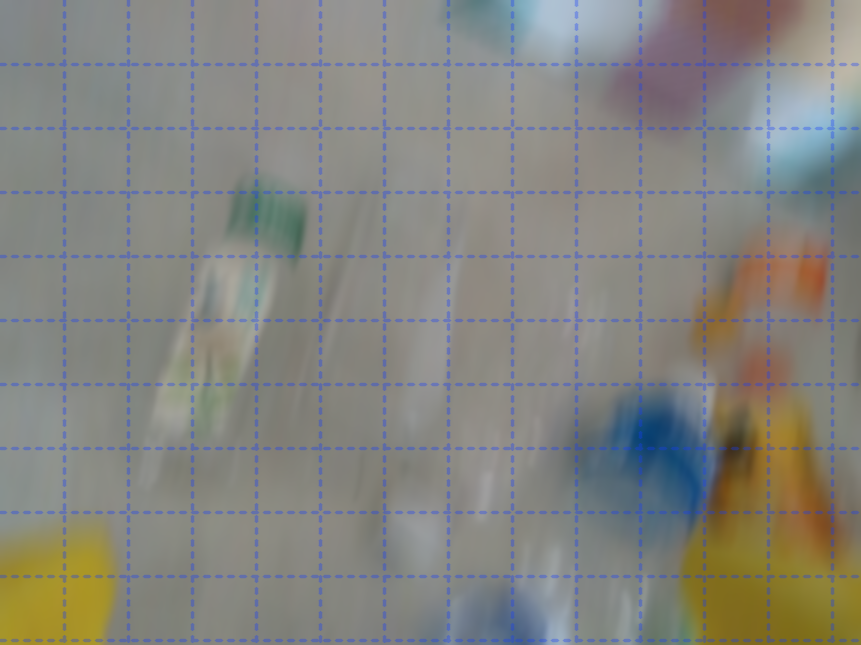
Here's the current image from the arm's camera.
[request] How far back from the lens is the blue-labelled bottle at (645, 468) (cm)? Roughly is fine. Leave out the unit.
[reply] 28
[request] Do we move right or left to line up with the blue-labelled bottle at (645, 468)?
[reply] right
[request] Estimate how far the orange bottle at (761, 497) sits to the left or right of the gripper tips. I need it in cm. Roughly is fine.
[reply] 21 right
